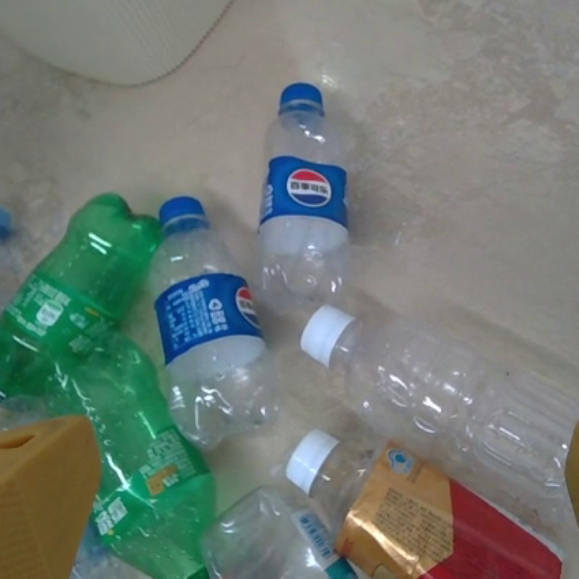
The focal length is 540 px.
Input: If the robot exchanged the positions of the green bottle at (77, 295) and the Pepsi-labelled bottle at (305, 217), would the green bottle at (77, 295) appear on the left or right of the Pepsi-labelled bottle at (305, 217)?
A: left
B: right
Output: B
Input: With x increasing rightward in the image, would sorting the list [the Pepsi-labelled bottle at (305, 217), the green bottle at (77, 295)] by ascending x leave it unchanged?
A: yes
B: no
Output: B
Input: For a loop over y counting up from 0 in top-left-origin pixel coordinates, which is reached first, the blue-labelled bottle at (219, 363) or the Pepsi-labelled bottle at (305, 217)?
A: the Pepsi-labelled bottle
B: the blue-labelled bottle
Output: A
